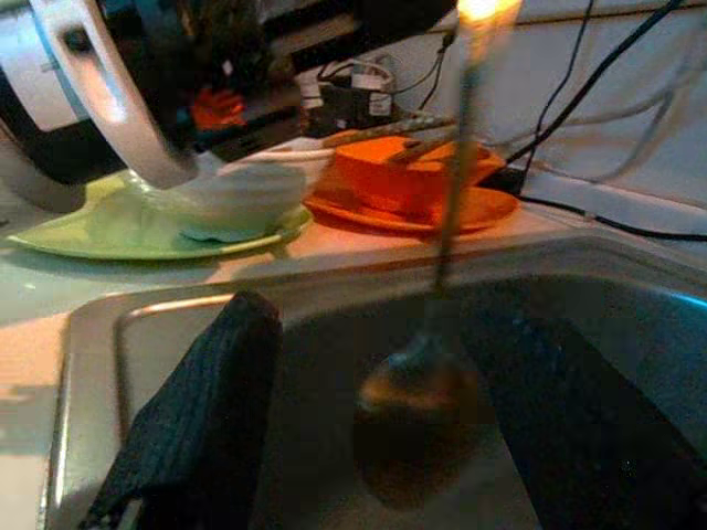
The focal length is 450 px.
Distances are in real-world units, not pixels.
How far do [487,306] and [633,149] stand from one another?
0.41 metres

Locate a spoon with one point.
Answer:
[425,363]

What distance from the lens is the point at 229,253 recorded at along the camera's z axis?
29.4 cm

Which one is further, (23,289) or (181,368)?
(23,289)

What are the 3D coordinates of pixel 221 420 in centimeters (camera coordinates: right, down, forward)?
(-1.9, 2.4, 6.5)

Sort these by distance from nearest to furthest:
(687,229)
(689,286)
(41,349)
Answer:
1. (41,349)
2. (689,286)
3. (687,229)

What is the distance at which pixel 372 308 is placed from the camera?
0.26 meters

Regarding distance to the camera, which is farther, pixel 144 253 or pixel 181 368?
pixel 144 253

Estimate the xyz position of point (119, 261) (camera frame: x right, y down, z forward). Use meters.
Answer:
(-0.141, 0.002, 0.270)

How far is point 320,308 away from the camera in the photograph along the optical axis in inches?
9.69

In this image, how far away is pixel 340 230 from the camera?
14.22 inches

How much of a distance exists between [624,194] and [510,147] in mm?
137

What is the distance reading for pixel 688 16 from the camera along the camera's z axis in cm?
36.1

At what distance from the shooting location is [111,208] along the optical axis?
0.35m

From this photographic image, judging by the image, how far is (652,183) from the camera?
0.41 meters

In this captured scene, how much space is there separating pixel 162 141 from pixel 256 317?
5.0cm

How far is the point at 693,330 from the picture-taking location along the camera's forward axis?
11.48 inches

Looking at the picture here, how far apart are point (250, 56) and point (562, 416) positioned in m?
0.10
